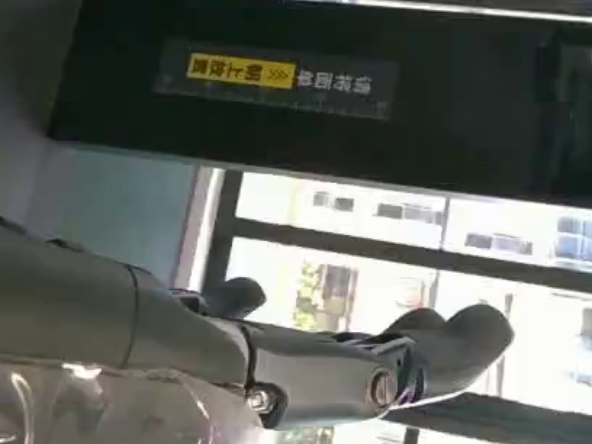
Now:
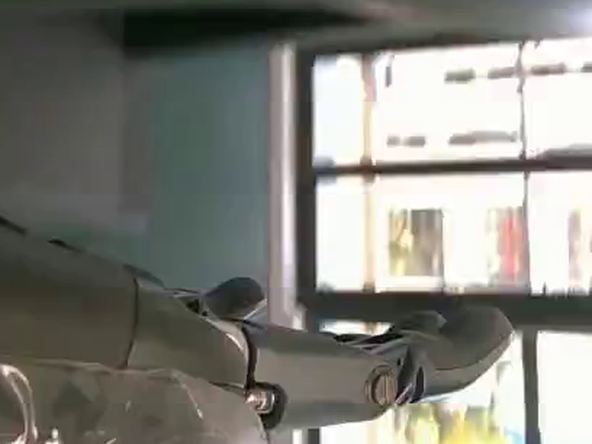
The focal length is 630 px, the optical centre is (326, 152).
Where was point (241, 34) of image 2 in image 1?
[171, 139]
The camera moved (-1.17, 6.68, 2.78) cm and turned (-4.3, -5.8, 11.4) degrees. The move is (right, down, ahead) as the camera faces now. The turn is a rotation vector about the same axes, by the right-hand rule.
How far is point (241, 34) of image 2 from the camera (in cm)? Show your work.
Same point in image 1: (171, 139)
Lens distortion: small
Without the rotation = (171, 139) rotated by (4.3, 5.8, -11.4) degrees = (232, 117)
Parallax in y = 117 - 34 = 83 px
Pixels from centre = 117 - 152 = -35 px
Depth = (focal length · move down - pixels from centre · move ahead) / parallax = (630 · 6.68 - (-35) · 2.78) / 83 = (4208.4 - (-97.3)) / 83 = 4305.7 / 83 = 51.9 cm
